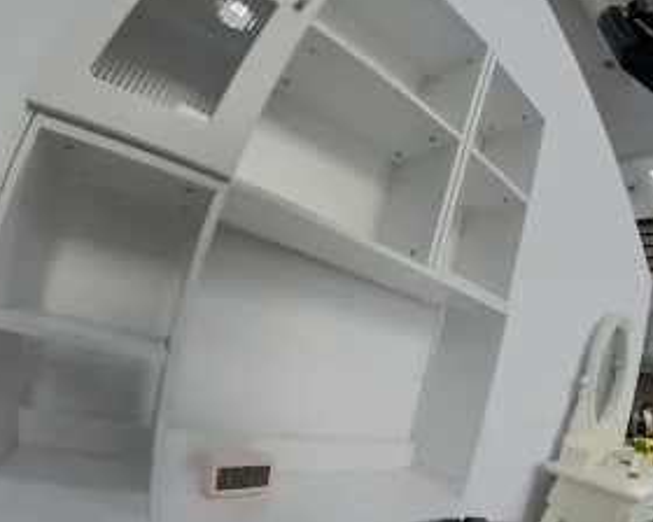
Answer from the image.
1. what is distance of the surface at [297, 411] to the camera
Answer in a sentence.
The distance between the lens and the surface at [297, 411] is 82.6 centimeters.
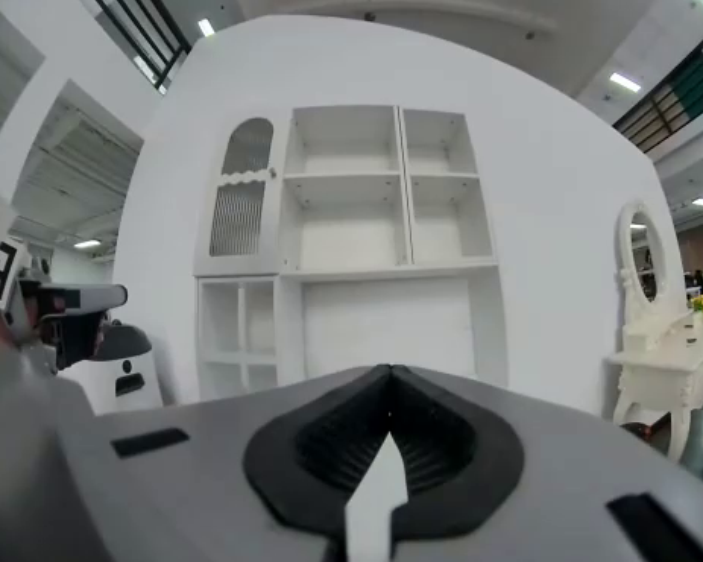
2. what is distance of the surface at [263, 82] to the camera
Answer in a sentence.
The distance between the lens and the surface at [263, 82] is 111.9 centimeters.
